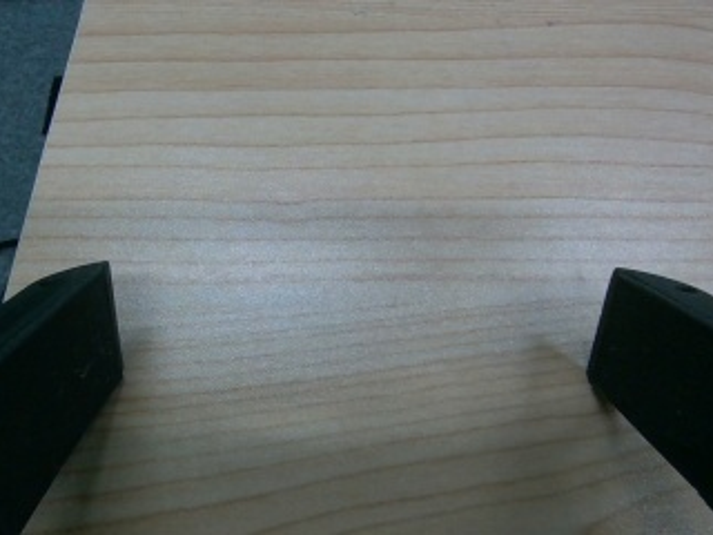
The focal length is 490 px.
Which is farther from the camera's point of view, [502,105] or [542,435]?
[502,105]

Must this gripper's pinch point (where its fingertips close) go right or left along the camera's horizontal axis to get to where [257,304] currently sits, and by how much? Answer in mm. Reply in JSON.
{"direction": "left", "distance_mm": 21}

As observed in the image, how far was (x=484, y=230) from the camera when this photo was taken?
0.120 metres

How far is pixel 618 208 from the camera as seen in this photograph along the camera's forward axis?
12.6 centimetres

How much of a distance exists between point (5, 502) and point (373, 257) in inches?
3.24

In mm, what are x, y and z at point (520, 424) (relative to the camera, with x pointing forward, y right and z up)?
(103, 33, -32)

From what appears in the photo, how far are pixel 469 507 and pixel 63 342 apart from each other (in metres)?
0.079

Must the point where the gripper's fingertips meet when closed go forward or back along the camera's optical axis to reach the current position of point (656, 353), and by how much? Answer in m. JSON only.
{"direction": "back", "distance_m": 0.038}

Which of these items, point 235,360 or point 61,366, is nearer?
point 61,366

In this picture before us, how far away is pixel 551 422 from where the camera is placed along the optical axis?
103 mm

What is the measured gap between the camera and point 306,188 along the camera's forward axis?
0.397 feet

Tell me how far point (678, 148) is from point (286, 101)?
0.104 metres

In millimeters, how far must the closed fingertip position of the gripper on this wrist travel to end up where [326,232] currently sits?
17

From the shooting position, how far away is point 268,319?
107 mm

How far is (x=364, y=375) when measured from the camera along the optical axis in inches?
4.09

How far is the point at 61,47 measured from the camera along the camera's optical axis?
1.024 metres

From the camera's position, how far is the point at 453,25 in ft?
0.485

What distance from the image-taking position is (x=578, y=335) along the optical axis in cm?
11.2

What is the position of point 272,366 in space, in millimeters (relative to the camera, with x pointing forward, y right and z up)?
(103, -18, -21)

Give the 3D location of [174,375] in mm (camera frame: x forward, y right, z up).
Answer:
(100, -39, -23)

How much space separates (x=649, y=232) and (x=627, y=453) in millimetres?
53

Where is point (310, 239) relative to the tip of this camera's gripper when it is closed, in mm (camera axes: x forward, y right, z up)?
(2, -10, 14)

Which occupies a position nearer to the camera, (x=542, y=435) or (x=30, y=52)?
(x=542, y=435)

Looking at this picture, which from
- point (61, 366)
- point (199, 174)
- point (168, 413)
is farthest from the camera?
point (199, 174)

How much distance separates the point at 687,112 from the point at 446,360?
0.326 feet

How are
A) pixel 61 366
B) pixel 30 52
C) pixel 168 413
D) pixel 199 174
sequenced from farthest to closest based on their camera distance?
pixel 30 52
pixel 199 174
pixel 168 413
pixel 61 366

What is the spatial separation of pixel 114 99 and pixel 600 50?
14.0cm
